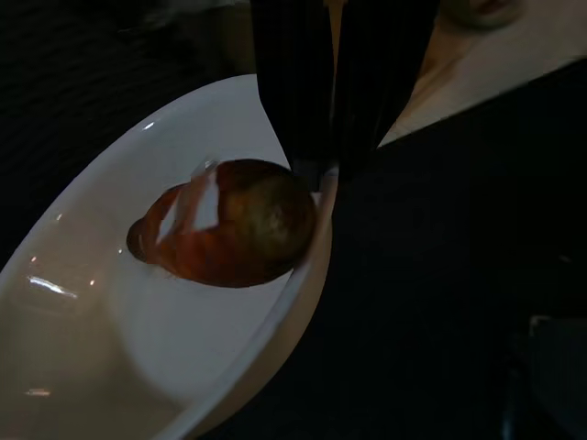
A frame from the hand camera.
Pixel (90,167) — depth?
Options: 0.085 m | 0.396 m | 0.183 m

0.183 m

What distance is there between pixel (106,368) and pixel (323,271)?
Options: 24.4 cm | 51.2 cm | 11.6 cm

11.6 cm

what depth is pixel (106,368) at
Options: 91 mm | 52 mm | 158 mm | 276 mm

158 mm

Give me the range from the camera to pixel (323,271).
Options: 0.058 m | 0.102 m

0.102 m

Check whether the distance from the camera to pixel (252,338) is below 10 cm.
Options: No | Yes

Yes

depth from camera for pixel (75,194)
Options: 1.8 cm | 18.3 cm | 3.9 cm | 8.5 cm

18.3 cm

